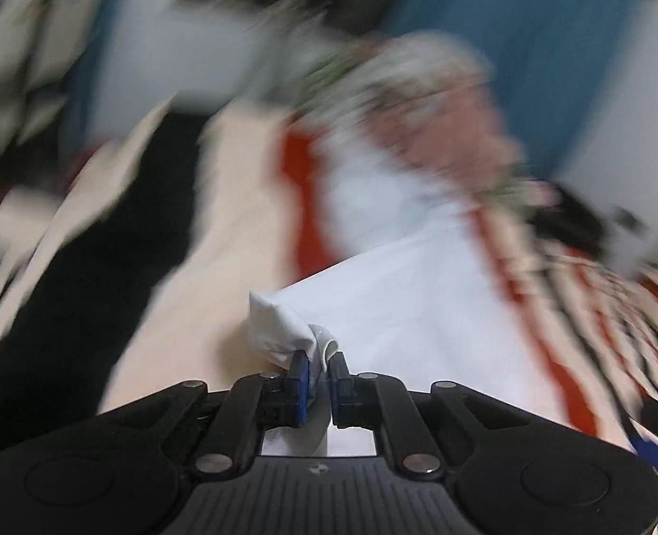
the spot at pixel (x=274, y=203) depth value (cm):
39.9
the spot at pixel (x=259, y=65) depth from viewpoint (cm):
128.5
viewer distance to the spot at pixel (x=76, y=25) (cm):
73.2
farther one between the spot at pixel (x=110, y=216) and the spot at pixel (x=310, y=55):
spot at pixel (x=310, y=55)
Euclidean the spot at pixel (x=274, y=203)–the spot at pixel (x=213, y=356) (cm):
22.2
